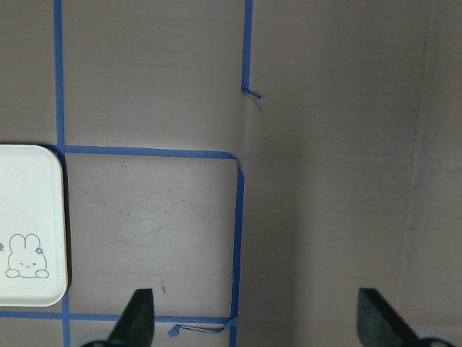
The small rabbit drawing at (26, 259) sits 0.429 metres from the gripper's fingertips.
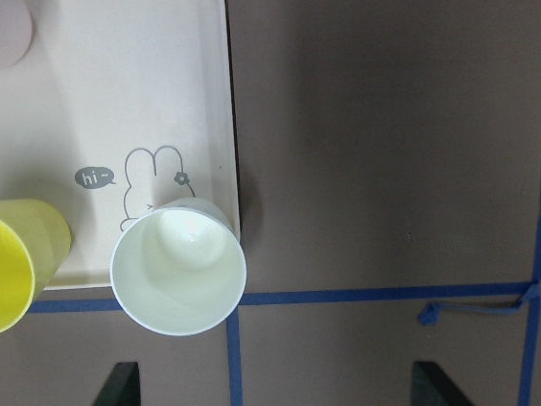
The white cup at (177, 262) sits 0.188 metres from the gripper's fingertips.
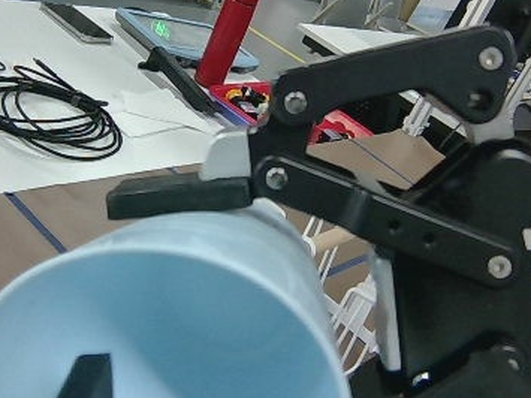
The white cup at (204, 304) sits 0.040 metres from the gripper's fingertips.
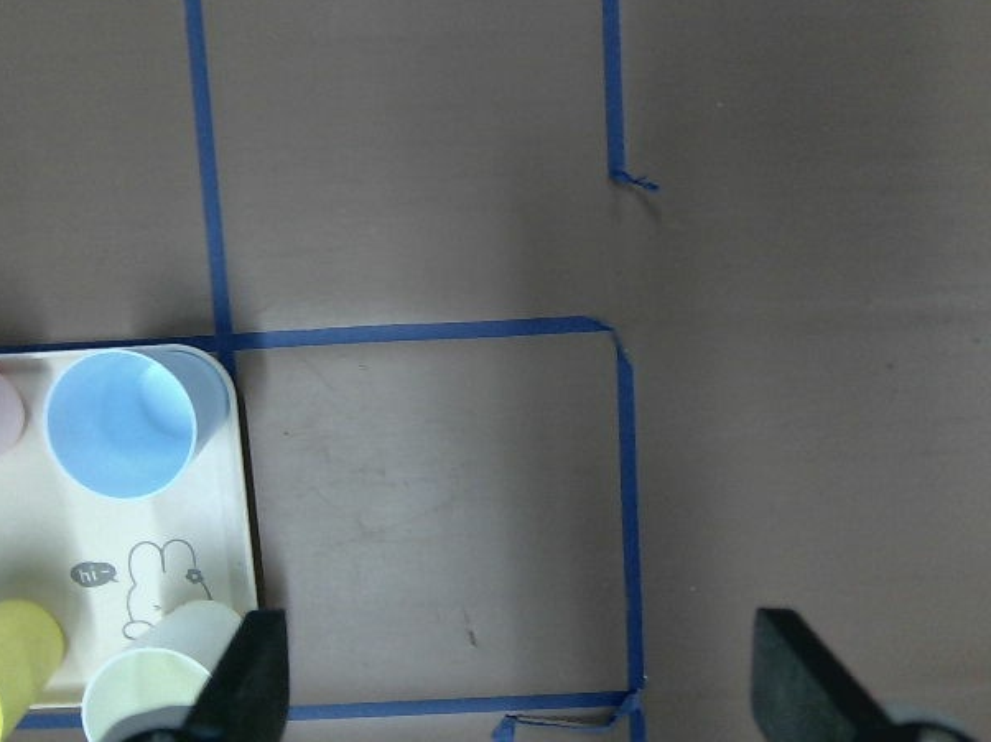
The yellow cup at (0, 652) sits 0.384 metres from the gripper's fingertips.
